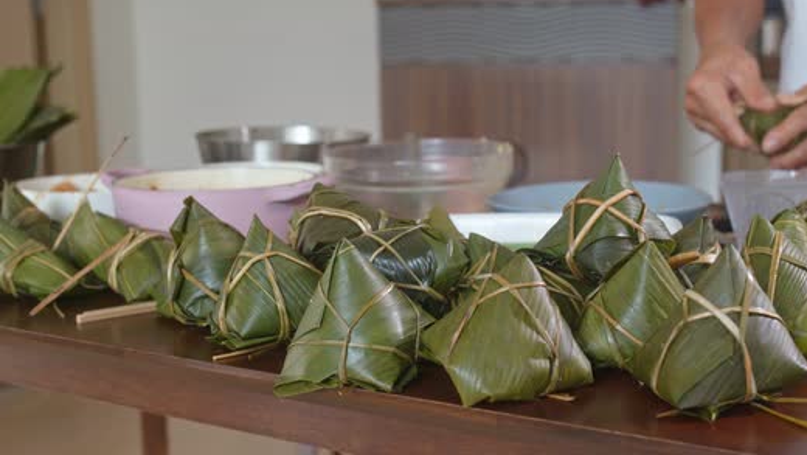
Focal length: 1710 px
Checking: how far is the pink plastic bowl @ (213, 194) from my camera right now?
A) 6 ft
B) 2 ft
C) 3 ft
A) 6 ft
Checking: how far is the blue bowl @ (568, 190) from my camera right now?
A) 24 ft
B) 16 ft
C) 10 ft
D) 6 ft
D) 6 ft
Checking: how far is the stainless steel bowl @ (273, 143) from my camera right now?
A) 5 ft
B) 7 ft
C) 10 ft
B) 7 ft
Checking: how far is the clear glass bowl @ (422, 174) from my camera right now?
A) 16 ft
B) 6 ft
C) 26 ft
D) 10 ft
B) 6 ft
Checking: how far is the spot at pixel (531, 325) from my camera right now?
A) 9 ft
B) 4 ft
C) 18 ft
D) 36 ft
B) 4 ft
Checking: how far is the spot at pixel (28, 103) from my camera right now?
A) 2 ft
B) 1 ft
C) 3 ft
D) 8 ft
D) 8 ft
Estimate the distance from the camera to the spot at pixel (134, 283).
A) 5 ft
B) 1 ft
C) 3 ft
A) 5 ft
Length of the straight line joining the spot at pixel (134, 283) and the stainless steel bowl @ (273, 143)?
A) 1 ft
B) 2 ft
B) 2 ft
